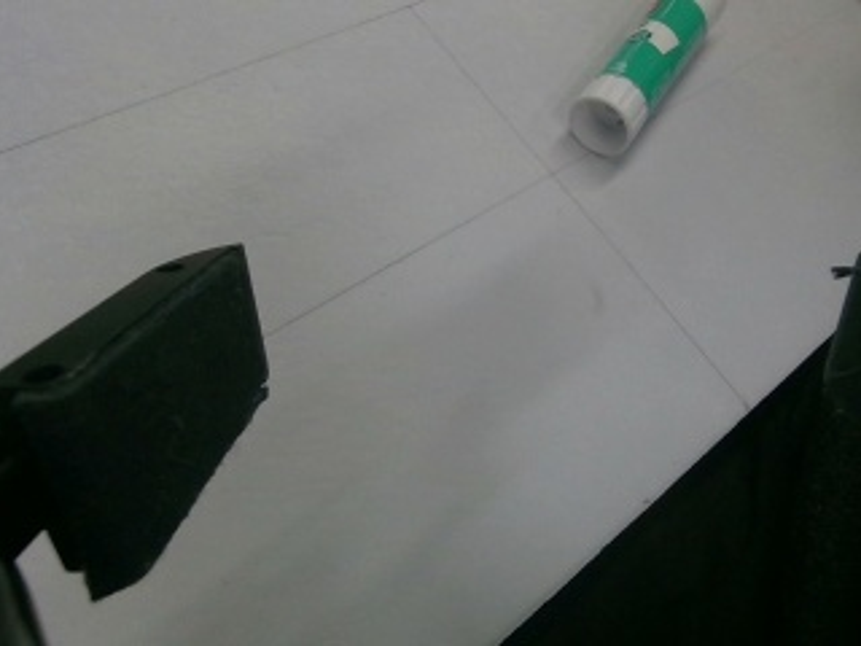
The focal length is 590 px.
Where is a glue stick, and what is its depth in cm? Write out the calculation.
Location: (617, 100)
Edges: (621, 49), (669, 85)
Size in the image = √((669 - 621)² + (85 - 49)²) = 60 px
Physical size ≈ 2.2 cm
Depth = focal length · physical size / size in the image = 590 · 2.2 / 60 = 21.6 cm
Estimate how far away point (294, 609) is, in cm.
14.5
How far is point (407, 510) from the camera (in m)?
0.16
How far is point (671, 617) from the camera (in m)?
0.21
